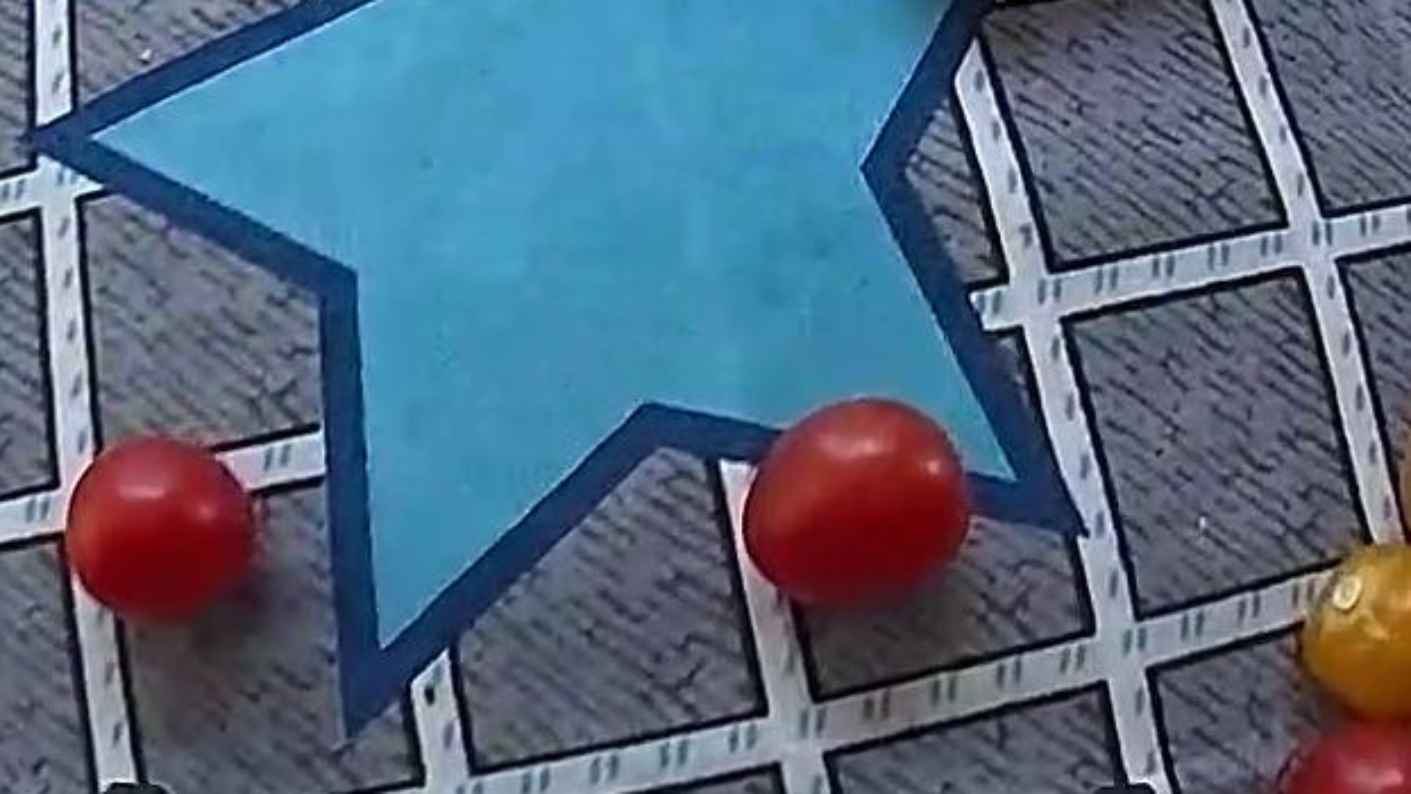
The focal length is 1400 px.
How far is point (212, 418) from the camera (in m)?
0.164
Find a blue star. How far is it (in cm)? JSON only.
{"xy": [584, 169], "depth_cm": 16.9}
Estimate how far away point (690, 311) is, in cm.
16.5
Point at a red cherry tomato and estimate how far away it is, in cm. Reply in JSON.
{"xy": [860, 495], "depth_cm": 14.2}
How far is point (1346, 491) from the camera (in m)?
0.158
